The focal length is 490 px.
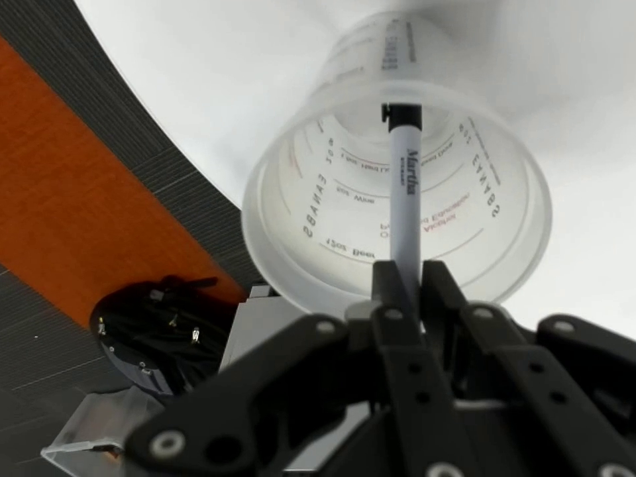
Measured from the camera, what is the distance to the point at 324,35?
21.8 centimetres

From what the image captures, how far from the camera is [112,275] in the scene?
1398mm

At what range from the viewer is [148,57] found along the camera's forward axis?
0.23m

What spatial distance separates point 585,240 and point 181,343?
1.16 metres

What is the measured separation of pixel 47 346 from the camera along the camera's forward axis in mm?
1654

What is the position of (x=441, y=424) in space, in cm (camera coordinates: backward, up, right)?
(-8.0, -3.1, 2.0)

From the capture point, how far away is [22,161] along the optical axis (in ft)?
3.86

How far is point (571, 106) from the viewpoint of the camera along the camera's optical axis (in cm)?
22.7

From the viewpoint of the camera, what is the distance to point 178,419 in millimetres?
89

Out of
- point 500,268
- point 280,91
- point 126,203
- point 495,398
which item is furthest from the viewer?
point 126,203

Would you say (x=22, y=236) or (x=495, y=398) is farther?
(x=22, y=236)

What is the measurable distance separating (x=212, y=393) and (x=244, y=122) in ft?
0.59

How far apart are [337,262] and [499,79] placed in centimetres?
11.7

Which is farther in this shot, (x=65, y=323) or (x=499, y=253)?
(x=65, y=323)

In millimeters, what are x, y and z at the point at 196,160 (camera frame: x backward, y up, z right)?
(-267, 43, -67)

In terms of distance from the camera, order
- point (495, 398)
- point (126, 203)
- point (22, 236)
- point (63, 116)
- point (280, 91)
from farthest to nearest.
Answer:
point (22, 236) > point (126, 203) > point (63, 116) > point (280, 91) > point (495, 398)

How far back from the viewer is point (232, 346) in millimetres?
1174

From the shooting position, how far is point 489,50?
21.4 cm

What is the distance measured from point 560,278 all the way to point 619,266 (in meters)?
0.03

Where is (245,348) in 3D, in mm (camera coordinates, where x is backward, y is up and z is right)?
(-1165, -264, -174)

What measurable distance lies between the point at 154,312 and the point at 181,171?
411 millimetres

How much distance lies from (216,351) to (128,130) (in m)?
0.59

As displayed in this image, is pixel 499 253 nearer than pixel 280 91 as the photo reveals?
Yes
